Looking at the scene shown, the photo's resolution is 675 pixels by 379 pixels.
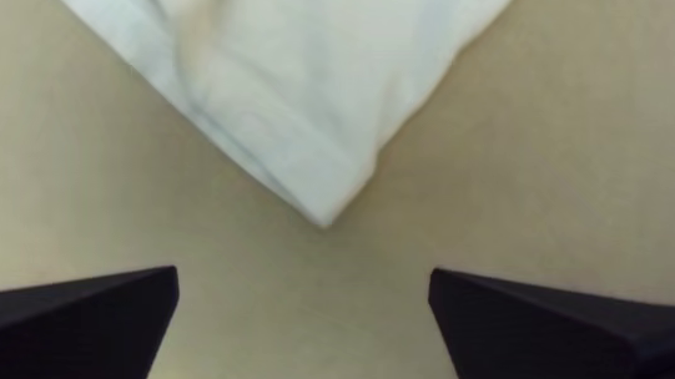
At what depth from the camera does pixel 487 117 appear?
168 mm

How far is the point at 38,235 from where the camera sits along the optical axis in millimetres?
153

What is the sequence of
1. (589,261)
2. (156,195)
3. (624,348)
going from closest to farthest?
(624,348)
(156,195)
(589,261)

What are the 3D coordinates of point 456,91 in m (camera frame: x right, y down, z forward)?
(0.048, -0.039, 0.165)

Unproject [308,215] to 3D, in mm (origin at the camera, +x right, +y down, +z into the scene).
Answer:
(-11, 10, 164)

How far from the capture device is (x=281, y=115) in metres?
0.16

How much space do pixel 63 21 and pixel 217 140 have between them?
0.289ft

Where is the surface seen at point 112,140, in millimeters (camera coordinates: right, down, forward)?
(-88, -19, 153)

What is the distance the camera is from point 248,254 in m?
0.16

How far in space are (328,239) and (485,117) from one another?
0.08 metres

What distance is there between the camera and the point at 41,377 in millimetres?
50

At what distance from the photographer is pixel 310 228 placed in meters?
0.17

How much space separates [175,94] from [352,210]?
82mm

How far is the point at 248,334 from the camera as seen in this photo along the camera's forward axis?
16.7 centimetres

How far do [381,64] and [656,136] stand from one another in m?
0.15

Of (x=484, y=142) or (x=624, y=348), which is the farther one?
(x=484, y=142)

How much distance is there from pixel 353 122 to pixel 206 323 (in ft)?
0.33

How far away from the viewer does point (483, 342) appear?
8.5 cm

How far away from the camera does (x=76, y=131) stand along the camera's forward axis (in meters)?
0.15

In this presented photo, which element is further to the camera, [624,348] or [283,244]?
[283,244]

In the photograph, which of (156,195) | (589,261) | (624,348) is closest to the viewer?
(624,348)

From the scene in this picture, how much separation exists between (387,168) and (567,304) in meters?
0.11
